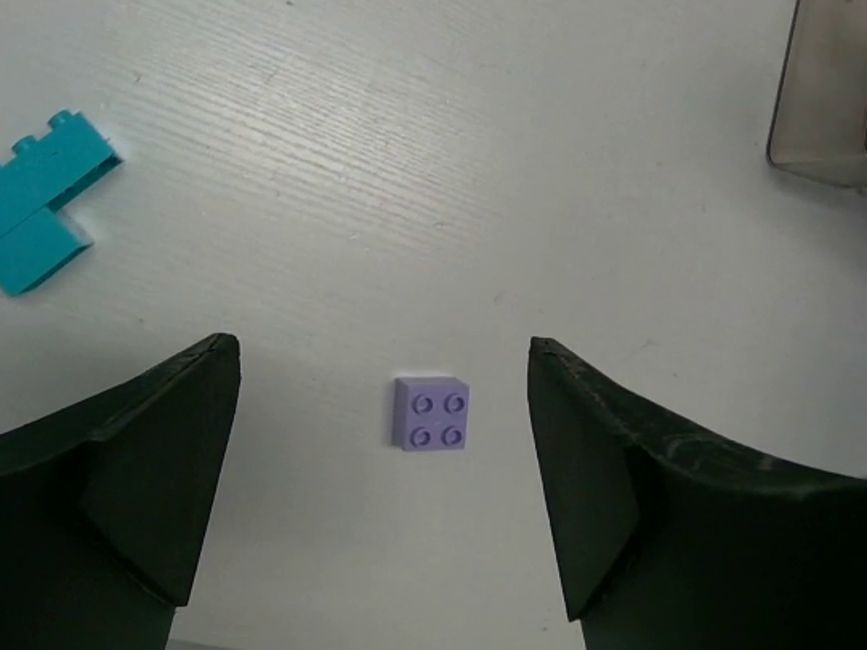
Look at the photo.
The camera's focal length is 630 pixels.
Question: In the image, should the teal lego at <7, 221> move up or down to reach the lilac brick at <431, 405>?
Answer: down

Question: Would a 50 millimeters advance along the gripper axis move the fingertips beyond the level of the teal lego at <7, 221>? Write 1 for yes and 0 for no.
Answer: 0

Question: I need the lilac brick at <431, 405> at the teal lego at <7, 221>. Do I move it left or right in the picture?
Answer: left

